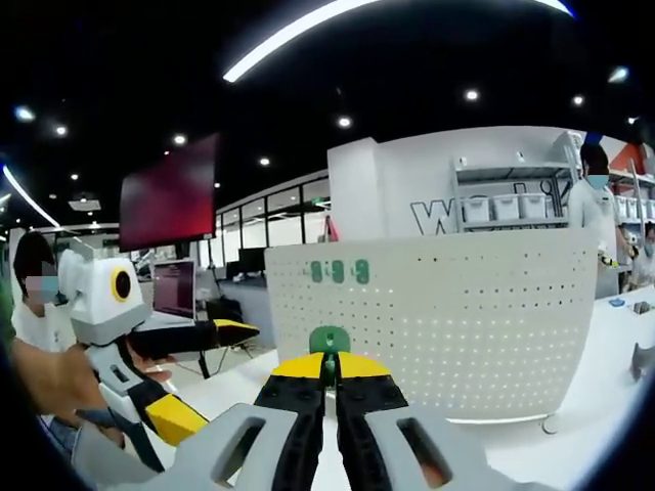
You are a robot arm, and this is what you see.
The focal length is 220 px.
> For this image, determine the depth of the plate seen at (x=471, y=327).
~27.8 centimetres.
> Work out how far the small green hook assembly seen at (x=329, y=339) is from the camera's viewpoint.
~12.5 centimetres.
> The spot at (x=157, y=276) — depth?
~73.9 centimetres.
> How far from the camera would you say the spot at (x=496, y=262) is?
~25.4 centimetres.
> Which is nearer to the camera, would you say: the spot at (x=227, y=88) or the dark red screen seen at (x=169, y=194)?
The dark red screen seen at (x=169, y=194).
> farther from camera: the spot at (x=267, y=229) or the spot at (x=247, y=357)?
The spot at (x=267, y=229).
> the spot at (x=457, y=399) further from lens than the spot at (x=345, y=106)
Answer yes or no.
No.
